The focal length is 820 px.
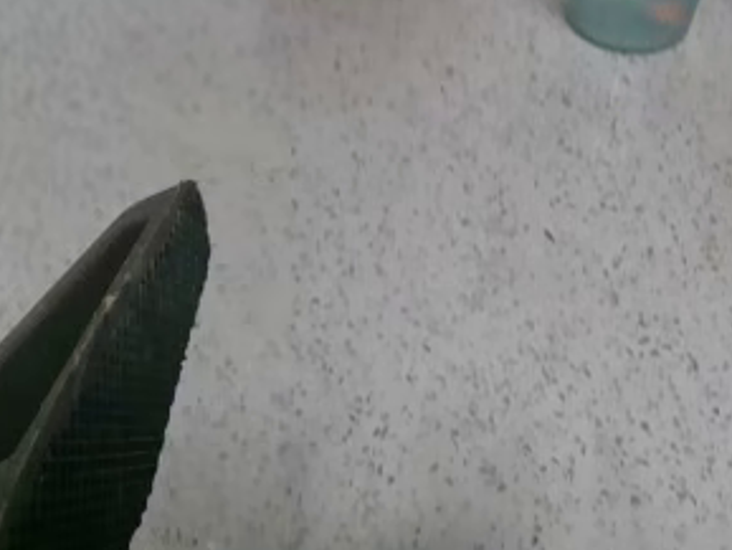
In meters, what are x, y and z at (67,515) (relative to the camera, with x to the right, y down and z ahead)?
(-0.028, 0.023, 0.081)

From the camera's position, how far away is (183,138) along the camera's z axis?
0.416 m

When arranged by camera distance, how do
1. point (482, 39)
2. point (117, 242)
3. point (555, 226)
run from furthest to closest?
point (482, 39) → point (555, 226) → point (117, 242)

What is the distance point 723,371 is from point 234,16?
329mm

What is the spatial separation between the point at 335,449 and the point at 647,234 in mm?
169

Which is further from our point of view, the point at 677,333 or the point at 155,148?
the point at 155,148

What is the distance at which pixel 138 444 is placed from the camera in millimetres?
97

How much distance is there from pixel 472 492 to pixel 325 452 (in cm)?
5.6

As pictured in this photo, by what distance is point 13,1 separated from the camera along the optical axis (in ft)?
1.635

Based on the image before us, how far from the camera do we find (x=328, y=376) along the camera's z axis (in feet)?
1.074

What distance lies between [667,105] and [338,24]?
18.9 centimetres

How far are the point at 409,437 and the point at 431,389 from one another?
2.2 cm

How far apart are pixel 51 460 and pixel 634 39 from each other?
413mm

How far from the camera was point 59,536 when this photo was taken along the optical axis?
80mm

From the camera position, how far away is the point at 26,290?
1.196 ft

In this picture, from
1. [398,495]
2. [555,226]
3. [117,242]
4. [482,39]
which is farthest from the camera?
[482,39]

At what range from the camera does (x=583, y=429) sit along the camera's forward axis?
30.5cm

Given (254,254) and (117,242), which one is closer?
(117,242)

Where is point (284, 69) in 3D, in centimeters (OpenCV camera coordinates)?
(-4.2, -11.1, 44.4)

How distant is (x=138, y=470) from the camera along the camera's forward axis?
97 millimetres

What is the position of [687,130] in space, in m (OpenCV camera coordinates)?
(0.163, -0.073, 0.397)

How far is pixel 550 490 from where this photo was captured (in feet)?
0.959
